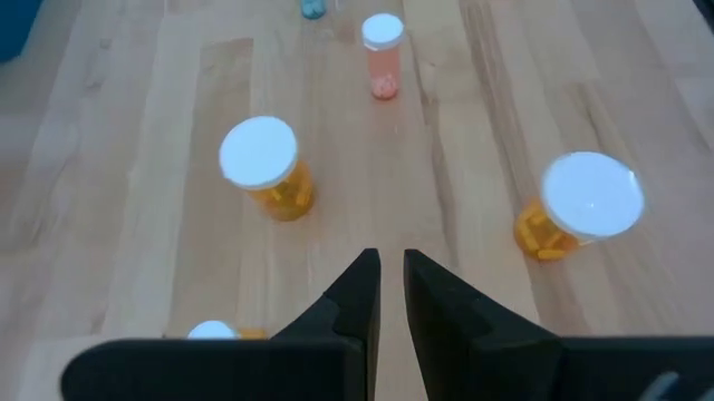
<question>To set a cup at the far right of the pair in the image, next to which object should it go, the pink bottle near (383,27) or the small amber bottle near (263,167)?
Options: the pink bottle | the small amber bottle</question>
<answer>the pink bottle</answer>
<question>If this photo were printed on clear film and viewed from the back, would the small amber bottle near (263,167) be on the left or right of the pink bottle near (383,27)?
Options: right | left</question>
<answer>right</answer>
